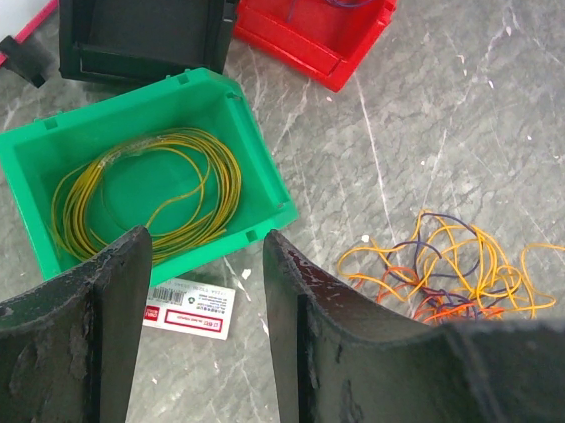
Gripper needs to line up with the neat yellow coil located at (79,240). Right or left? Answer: left
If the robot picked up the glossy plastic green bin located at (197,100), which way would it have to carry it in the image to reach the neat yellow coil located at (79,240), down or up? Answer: down
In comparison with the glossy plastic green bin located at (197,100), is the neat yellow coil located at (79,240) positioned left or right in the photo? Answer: left
